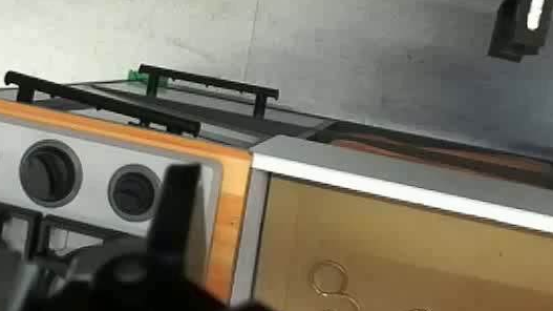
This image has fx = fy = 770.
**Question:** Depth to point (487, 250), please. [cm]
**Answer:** approx. 71.2 cm

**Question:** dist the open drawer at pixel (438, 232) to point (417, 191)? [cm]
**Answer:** approx. 6.2 cm

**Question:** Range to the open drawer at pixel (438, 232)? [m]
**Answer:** approx. 0.721 m

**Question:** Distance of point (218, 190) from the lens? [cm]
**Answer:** approx. 67.6 cm

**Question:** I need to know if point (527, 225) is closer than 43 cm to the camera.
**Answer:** no

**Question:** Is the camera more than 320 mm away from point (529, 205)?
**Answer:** yes

